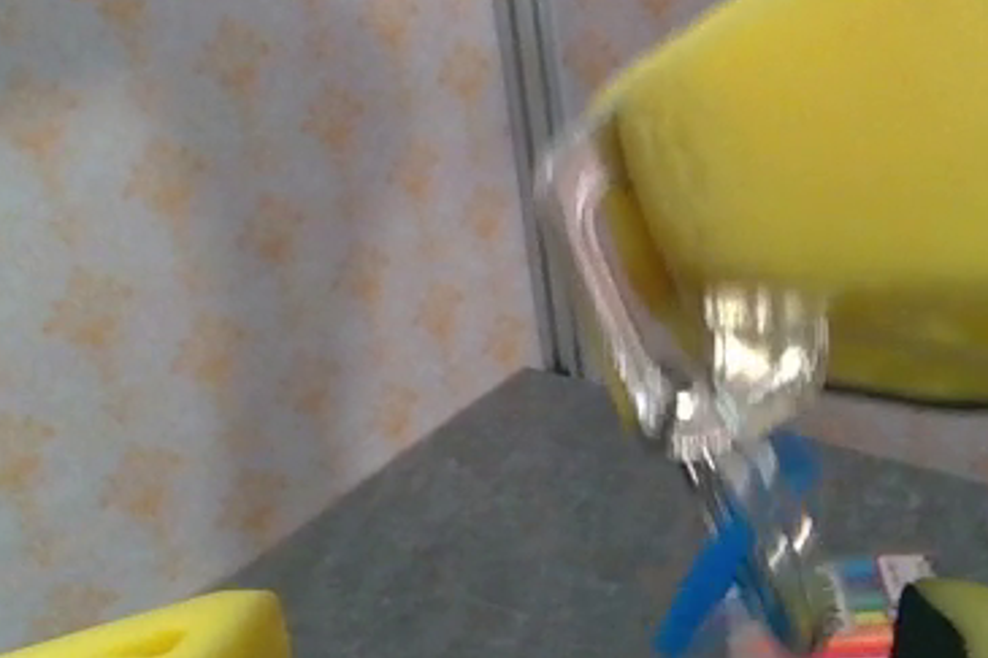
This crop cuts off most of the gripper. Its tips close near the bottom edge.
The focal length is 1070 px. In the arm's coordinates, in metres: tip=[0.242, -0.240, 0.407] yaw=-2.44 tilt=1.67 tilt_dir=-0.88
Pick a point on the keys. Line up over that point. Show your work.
Keys: at (764, 364)
Spot straight below the gripper: below the image
Offset right in the image ≈ 0.015 m
Offset up in the image ≈ -0.009 m (as if seen from straight overhead; perspective puts the point's pixel above the landing spot)
Image right, in the arm's axes = (cos(yaw), sin(yaw)) = (cos(-2.44), sin(-2.44)) = (-0.764, -0.645)
Image up, in the arm's axes = (-sin(yaw), cos(yaw)) = (0.645, -0.764)
Move = offset right · image right + offset up · image up = 0.015 · (-0.764, -0.645) + (-0.009) · (0.645, -0.764) = (-0.017, -0.003) m
Goal = tip + move = (0.242, -0.240) + (-0.017, -0.003) = (0.225, -0.243) m
Length of the move = √((-0.017)² + (-0.003)²) = 0.017 m
Lined up to begin with (within 0.02 m)? 0.017 < 0.02, so yes
